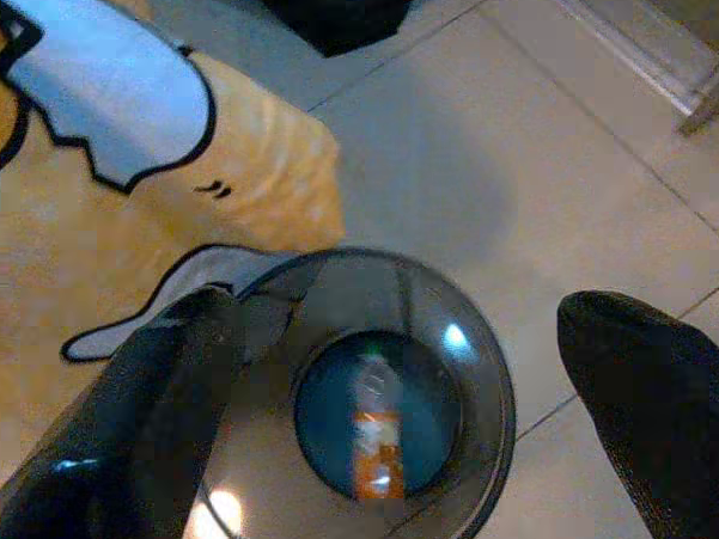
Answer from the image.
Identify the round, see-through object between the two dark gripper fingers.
It looks like a transparent, dark-tinted glass lid or bowl with a dark rim.
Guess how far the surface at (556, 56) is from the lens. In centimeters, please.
approx. 75.8 cm
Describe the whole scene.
Two dark gripper fingers reach in from the lower left and the right, above a pale tiled floor. Between them is a round, transparent, tinted object with a small bottle visible in its center. A yellow-orange cloth with pale shapes outlined in black fills the left side, and part of a dark object shows at the top.
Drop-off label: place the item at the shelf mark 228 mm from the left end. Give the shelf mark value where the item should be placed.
The item should be placed at the 228 mm mark.
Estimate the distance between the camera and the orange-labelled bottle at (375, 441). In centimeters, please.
approx. 54.3 cm
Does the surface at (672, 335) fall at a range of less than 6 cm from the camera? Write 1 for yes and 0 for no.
0
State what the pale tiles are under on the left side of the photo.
The pale tiles are under the yellow-orange cloth with black-outlined shapes.
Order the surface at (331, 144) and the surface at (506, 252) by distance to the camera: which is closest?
the surface at (331, 144)
